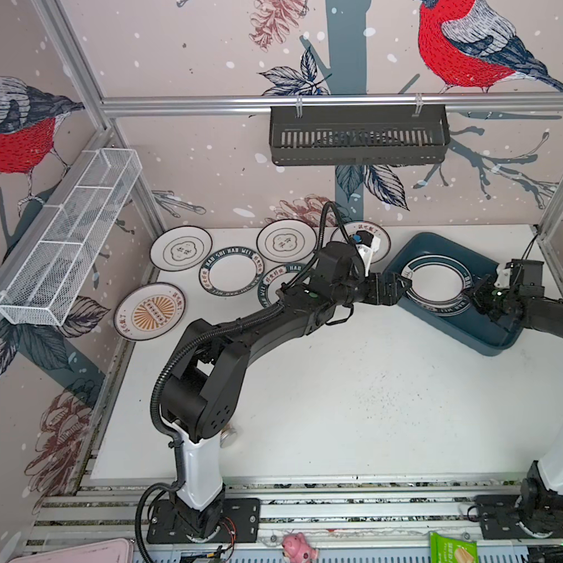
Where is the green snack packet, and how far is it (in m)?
(462, 556), 0.695 m
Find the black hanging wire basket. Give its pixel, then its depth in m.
(298, 136), 0.953 m
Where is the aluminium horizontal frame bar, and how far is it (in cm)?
(106, 102), 93.5 cm
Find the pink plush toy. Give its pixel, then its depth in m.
(296, 549), 0.693 m
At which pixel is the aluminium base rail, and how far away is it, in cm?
(349, 526), 74.1 cm
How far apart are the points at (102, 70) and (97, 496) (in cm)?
90.5
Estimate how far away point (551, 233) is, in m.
1.244
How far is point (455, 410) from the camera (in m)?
0.878
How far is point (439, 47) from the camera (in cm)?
88.3
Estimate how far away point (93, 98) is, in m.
0.909
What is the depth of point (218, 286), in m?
1.098
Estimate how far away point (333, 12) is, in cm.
83.3
